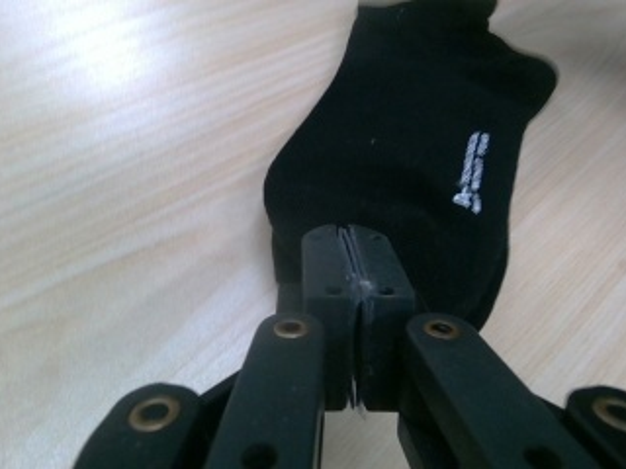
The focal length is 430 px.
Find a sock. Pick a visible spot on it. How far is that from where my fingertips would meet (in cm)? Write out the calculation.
Where the fingertips would meet: pixel (337, 262), depth: about 11.4 cm
Sock: pixel (394, 163), depth: about 16.3 cm
Forward = object depth - fingertip depth = 16.3 - 11.4 = 4.9 cm
Right of the fingertips: about 2.6 cm
Down from the fingertips: about -3.5 cm
Straight-line distance = sqrt(forward^2 + right^2 + down^2) = sqrt(4.9^2 + 2.6^2 + (-3.5)^2) = 6.6 cm
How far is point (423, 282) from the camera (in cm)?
13.1
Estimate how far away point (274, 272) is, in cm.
13.6
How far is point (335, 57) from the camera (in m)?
0.200
